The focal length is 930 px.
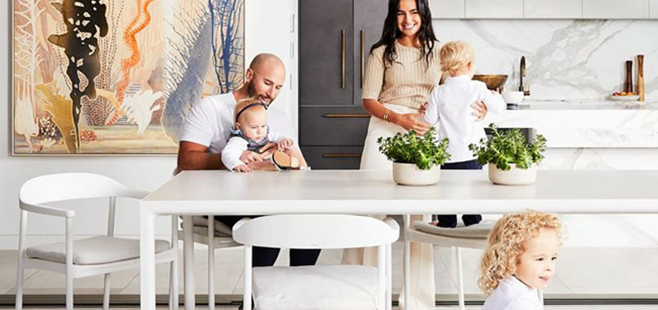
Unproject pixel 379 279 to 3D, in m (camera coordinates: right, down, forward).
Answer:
(0.14, 0.33, 2.49)

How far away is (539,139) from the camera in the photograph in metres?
3.06

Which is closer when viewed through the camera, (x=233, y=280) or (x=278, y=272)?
(x=278, y=272)

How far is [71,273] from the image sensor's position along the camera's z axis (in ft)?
10.3

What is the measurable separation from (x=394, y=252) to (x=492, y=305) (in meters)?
3.15

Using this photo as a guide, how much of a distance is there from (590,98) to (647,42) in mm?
569

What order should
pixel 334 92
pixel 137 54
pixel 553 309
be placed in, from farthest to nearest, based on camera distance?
pixel 334 92
pixel 137 54
pixel 553 309

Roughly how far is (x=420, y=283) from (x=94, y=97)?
2.49 metres

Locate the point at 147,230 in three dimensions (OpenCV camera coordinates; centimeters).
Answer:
(-52, 21, 265)

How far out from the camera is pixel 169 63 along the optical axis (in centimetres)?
542

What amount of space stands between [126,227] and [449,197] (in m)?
3.22

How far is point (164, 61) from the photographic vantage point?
17.8ft

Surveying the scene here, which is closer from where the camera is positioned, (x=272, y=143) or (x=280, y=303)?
(x=280, y=303)

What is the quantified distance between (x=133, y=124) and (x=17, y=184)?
786 millimetres

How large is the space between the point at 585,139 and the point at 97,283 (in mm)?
2780

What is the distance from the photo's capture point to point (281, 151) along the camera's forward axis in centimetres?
349

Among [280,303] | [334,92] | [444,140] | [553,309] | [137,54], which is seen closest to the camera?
[280,303]

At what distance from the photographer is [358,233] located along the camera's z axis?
2.39 meters

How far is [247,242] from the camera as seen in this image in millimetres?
2432

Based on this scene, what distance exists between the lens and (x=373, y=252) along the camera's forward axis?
3.94 metres

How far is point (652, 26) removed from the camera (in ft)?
22.0

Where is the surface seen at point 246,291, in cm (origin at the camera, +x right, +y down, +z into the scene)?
(-22, 36, 243)

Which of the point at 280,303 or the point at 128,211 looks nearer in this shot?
the point at 280,303
